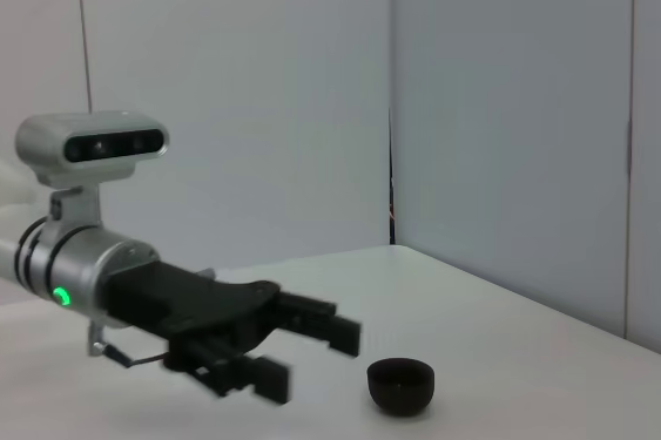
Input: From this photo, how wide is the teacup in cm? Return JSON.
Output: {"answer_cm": 5}
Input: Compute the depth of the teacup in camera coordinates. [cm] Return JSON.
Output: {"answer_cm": 51}
